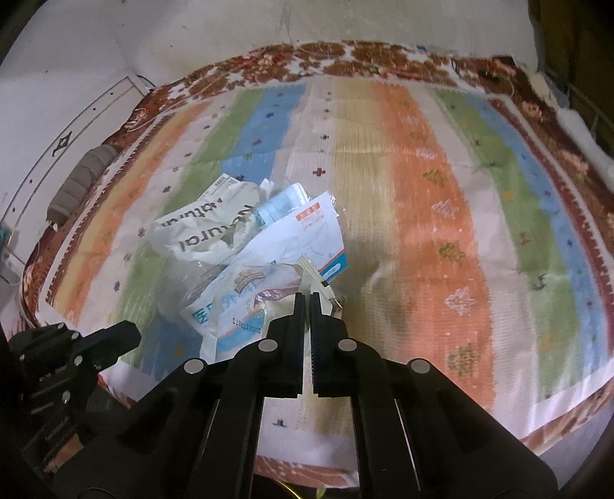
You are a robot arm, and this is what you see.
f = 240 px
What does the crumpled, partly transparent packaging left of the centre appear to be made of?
It appears to be made of thin plastic.
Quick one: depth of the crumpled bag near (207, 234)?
Around 0.21 meters.
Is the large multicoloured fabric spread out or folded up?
The fabric is spread out.
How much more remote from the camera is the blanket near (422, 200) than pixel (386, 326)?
It's 0.08 meters farther away.
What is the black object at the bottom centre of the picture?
It is a two-fingered robotic gripper.
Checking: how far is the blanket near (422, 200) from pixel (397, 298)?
Best guess: 0.15 meters.
